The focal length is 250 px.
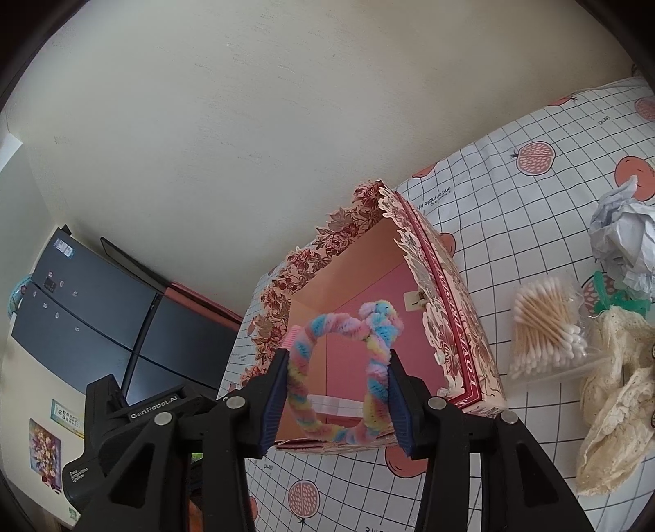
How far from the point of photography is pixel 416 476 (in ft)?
0.567

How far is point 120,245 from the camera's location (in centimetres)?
117.3

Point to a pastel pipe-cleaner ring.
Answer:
(340, 373)

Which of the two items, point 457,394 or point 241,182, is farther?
point 241,182

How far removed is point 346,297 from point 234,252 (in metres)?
0.703

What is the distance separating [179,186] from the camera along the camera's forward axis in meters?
0.655

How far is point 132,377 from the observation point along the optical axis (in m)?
1.074

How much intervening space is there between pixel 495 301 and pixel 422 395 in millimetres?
175

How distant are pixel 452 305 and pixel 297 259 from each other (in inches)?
9.01

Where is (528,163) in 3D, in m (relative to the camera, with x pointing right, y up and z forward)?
(0.248, 0.158, 0.214)

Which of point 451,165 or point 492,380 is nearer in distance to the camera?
point 492,380

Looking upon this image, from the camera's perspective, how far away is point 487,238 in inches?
9.28

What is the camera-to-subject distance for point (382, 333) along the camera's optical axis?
11.9 centimetres

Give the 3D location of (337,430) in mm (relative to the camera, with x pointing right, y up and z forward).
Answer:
(3, -76, 120)

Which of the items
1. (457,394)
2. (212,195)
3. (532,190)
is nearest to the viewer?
(457,394)

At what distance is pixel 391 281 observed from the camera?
33.5 centimetres

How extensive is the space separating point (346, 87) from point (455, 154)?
22.5 cm

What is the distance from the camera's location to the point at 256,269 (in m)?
1.007
